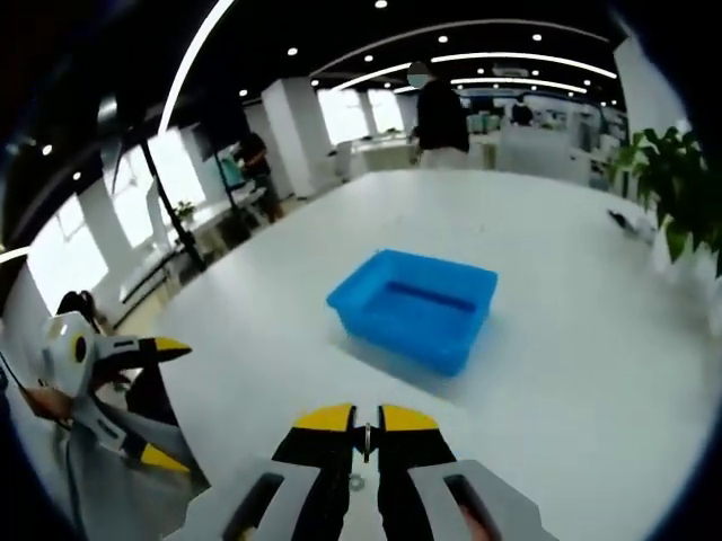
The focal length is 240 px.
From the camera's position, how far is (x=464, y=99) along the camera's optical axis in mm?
3590

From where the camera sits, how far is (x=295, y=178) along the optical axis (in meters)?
3.762

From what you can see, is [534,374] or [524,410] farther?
[534,374]

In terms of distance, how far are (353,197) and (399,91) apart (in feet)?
20.258

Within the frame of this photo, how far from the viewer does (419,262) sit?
31.6cm

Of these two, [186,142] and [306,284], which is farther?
[186,142]

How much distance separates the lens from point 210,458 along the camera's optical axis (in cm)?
18.1

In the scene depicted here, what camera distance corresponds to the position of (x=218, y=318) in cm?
40.5

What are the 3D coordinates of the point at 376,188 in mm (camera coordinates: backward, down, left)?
(-832, -366, -44)

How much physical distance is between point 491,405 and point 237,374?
1.017ft

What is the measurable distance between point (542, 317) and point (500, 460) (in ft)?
0.603

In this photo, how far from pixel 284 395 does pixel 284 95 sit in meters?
4.097

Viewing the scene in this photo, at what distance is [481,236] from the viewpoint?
1.374ft

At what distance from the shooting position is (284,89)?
2609mm

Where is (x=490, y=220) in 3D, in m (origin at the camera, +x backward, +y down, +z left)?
(-0.461, -0.148, -0.277)

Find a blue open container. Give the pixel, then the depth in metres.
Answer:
[414, 304], 0.311 metres

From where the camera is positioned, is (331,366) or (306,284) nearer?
(331,366)

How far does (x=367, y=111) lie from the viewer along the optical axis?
453.7 centimetres
